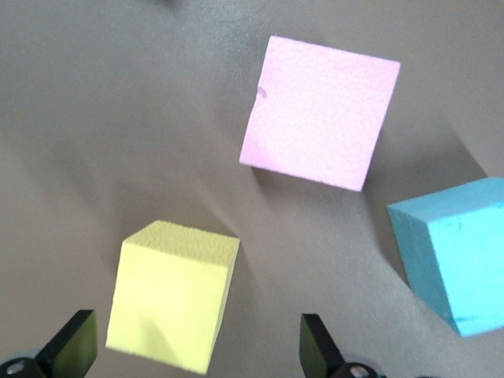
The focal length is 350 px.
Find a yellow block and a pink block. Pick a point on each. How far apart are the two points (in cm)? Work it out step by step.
Yellow block: pixel (175, 267), depth ≈ 18.1 cm
Pink block: pixel (322, 97), depth ≈ 15.8 cm
Gap in the image plane ≈ 10.8 cm
Depth gap = 18.1 − 15.8 = 2.3 cm
Distance = √(gap in the image plane² + depth gap²) = √(10.8² + 2.3²) = 11.0 cm
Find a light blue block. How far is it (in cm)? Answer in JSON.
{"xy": [449, 231], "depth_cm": 16.1}
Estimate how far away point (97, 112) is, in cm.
23.8
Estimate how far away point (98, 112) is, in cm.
23.8
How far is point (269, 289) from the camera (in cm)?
23.7
